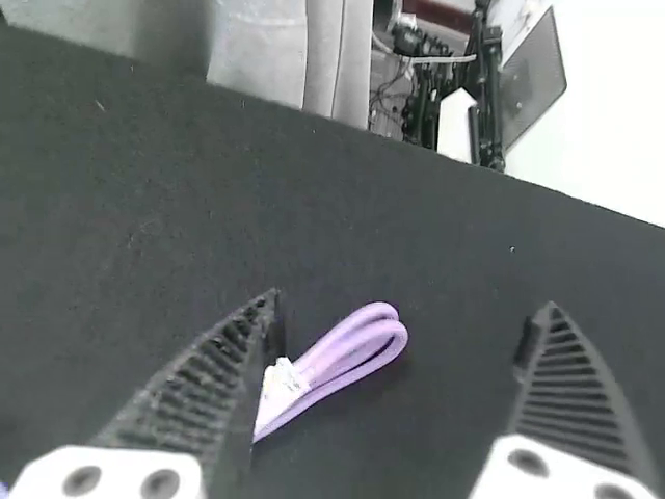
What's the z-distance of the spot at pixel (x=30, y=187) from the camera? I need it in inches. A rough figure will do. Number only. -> 9
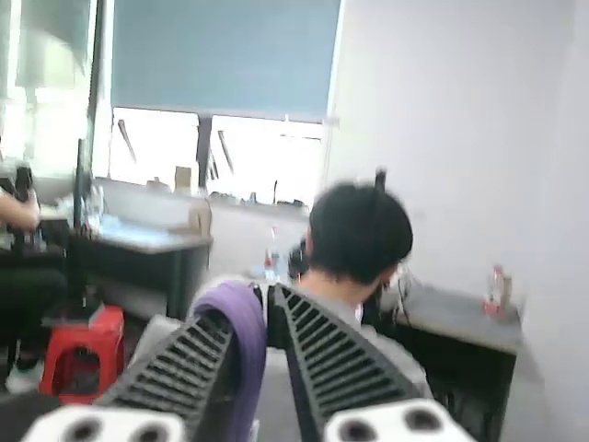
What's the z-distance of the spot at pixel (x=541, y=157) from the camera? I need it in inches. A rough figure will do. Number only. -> 75
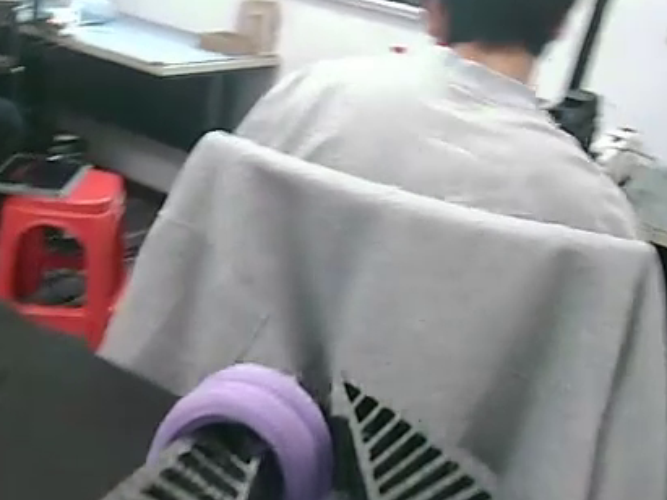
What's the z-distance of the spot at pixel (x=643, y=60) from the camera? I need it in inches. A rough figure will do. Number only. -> 76
